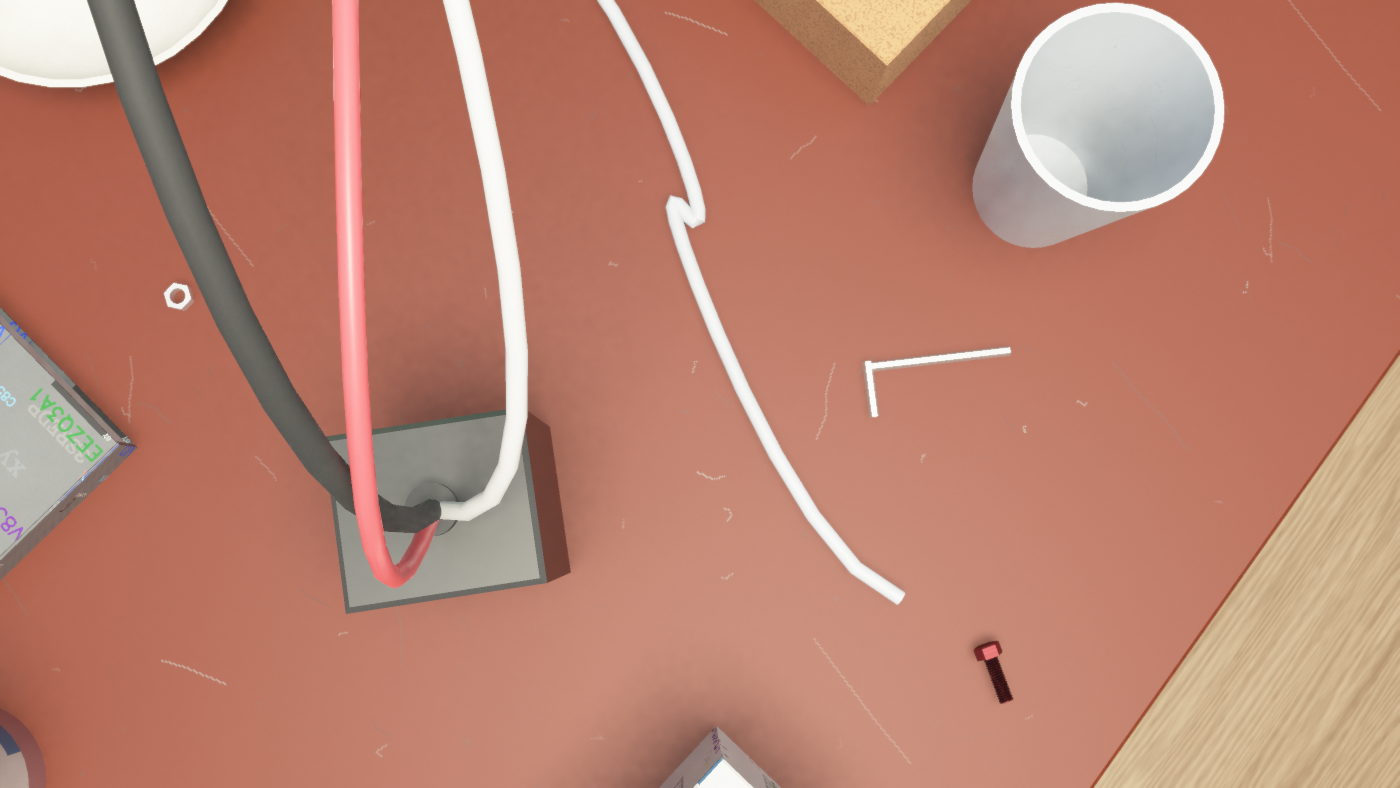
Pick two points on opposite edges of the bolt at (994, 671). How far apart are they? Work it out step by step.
True span ≈ 2.5 cm
Edge pixels: (984, 643), (1006, 701)
Span in pixels = √((1006 − 984)² + (701 − 643)²) = 62 px
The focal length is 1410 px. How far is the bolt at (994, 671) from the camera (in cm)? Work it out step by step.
Distance = focal length × true span ÷ span in pixels = 1410 × 2.5 ÷ 62 = 56.9 cm
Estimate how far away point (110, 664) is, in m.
0.56
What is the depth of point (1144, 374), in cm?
57.4
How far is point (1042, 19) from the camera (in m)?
0.59
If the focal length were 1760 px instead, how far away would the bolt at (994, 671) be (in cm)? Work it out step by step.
Distance = focal length × true span ÷ span in pixels = 1760 × 2.5 ÷ 62 = 71.0 cm
